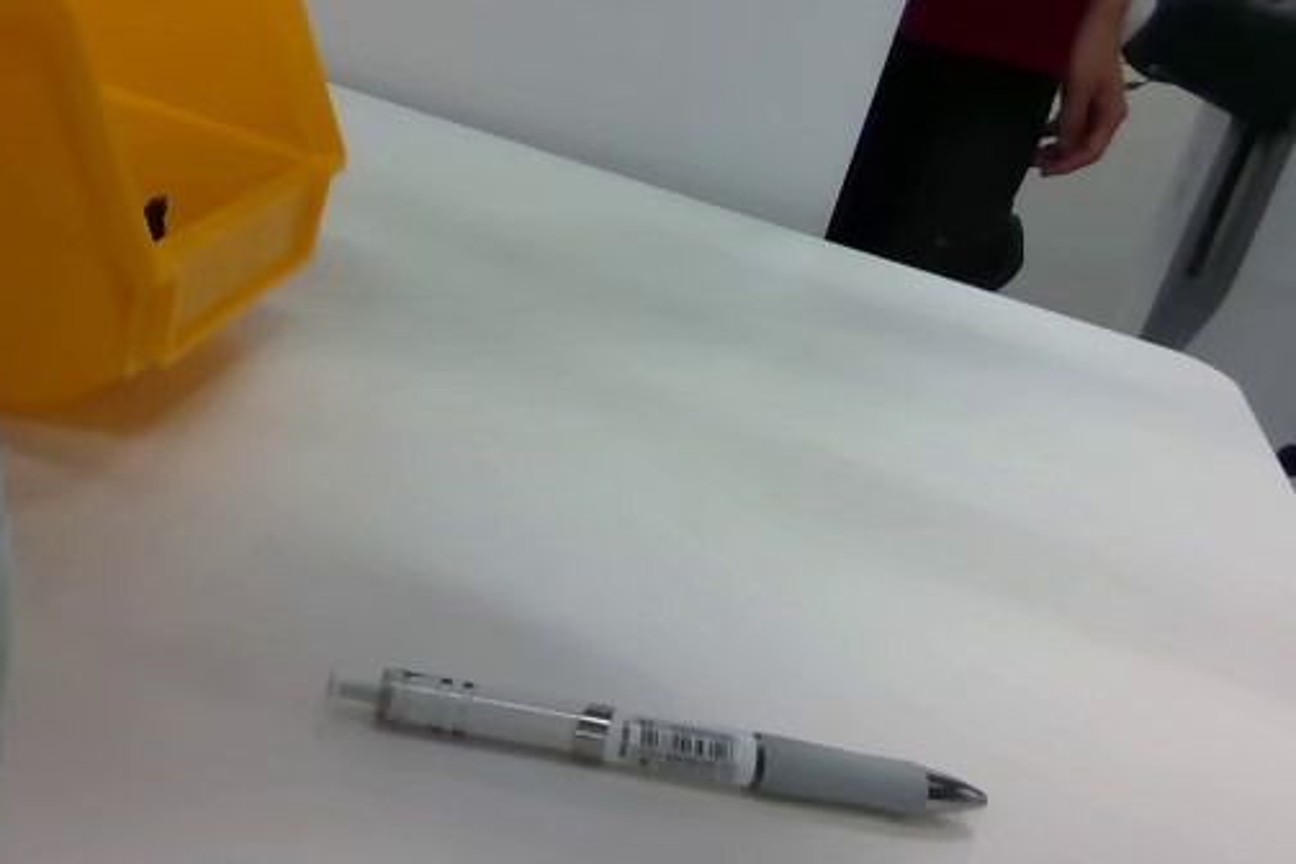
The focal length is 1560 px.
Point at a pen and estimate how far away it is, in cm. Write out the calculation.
Location: (654, 744)
Endpoints: (329, 689), (982, 805)
Apparent span = sqrt((982 - 329)^2 + (805 - 689)^2) = 663 px
True span ≈ 14.9 cm
Depth = focal length * true span / apparent span = 1560 * 14.9 / 663 = 35.1 cm
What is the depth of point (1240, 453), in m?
0.636
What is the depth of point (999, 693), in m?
0.413
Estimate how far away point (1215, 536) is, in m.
0.548
